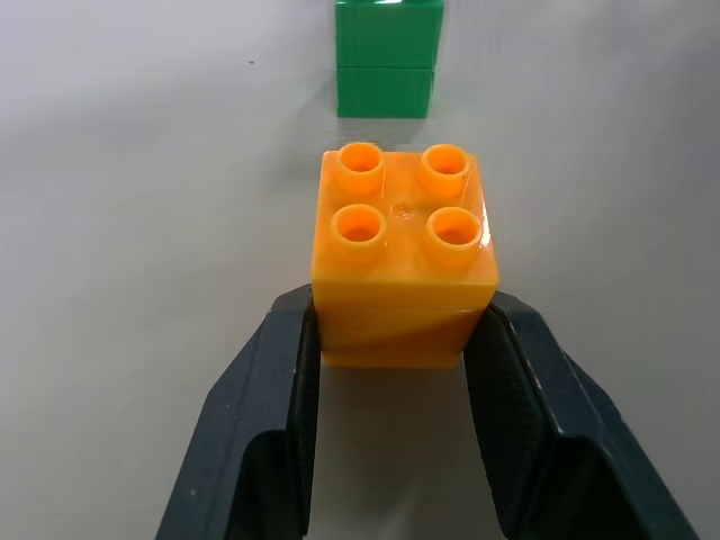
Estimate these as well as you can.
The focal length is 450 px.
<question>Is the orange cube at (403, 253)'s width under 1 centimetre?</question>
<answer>no</answer>
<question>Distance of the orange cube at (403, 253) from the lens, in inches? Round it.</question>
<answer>3</answer>
